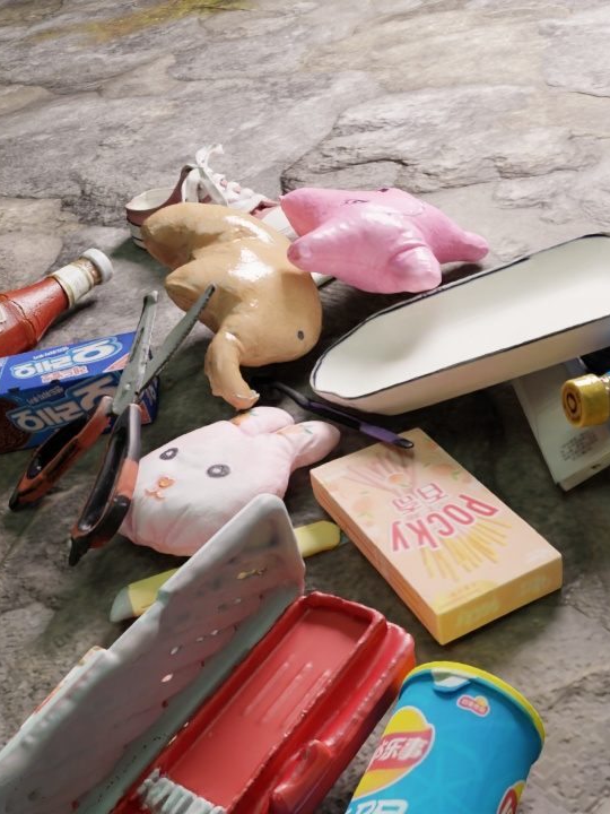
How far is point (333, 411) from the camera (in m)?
0.727
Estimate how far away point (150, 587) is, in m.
0.636
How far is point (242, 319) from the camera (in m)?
0.770
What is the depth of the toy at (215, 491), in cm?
69.6
